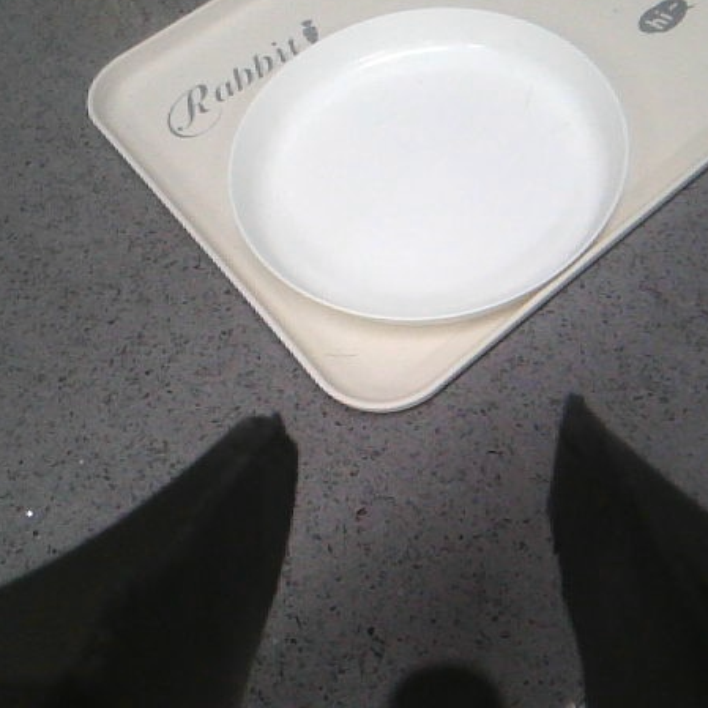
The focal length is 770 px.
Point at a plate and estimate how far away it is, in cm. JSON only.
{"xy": [426, 158], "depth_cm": 37.4}
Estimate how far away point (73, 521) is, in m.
0.30
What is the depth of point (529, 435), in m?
0.30
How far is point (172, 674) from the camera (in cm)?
7.8
